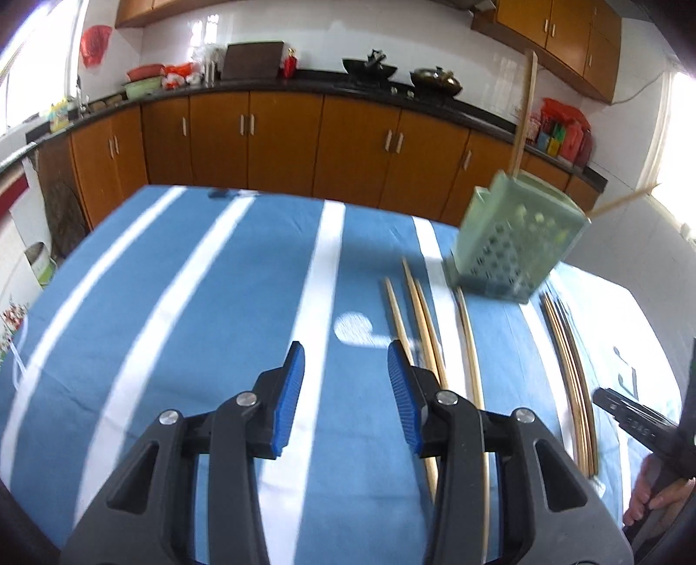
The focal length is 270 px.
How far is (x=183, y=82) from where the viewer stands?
3.852 ft

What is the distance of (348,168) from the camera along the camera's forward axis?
4.197 feet

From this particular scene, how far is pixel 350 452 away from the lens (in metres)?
0.146

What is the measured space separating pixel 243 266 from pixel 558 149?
2.085m

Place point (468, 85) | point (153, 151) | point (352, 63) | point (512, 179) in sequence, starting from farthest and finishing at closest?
point (468, 85), point (153, 151), point (352, 63), point (512, 179)

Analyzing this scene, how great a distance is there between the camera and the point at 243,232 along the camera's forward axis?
0.950 feet

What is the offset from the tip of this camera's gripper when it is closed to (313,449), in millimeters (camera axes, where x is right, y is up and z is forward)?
(-21, -69, 13)

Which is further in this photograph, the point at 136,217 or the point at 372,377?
the point at 136,217

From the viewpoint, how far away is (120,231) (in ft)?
0.828

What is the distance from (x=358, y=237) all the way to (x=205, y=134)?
1.344 m

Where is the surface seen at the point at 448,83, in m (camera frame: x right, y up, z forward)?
(0.542, 1.071, 1.054)

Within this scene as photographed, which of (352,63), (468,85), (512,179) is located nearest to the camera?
(512,179)

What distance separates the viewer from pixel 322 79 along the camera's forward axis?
132.4 centimetres

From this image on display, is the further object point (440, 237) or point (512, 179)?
point (440, 237)

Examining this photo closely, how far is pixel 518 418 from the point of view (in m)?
0.062

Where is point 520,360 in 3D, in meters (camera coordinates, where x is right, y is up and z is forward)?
(0.174, -0.077, 0.221)

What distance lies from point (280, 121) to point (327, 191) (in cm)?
45.9

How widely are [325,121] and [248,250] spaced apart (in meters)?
1.119

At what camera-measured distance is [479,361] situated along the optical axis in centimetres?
21.4

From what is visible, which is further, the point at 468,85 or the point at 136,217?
the point at 468,85

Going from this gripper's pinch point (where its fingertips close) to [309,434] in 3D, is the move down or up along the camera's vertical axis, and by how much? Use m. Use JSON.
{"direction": "down", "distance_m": 0.062}

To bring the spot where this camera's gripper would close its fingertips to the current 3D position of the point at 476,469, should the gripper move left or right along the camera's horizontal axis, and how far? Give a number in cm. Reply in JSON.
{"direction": "right", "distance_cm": 3.1}

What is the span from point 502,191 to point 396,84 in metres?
1.525

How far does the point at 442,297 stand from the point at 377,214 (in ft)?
0.526

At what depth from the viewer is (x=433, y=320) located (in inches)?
9.55

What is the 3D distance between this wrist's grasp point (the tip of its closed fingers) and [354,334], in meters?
0.086

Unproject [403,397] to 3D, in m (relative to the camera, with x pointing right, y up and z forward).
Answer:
(0.020, -0.040, 0.087)
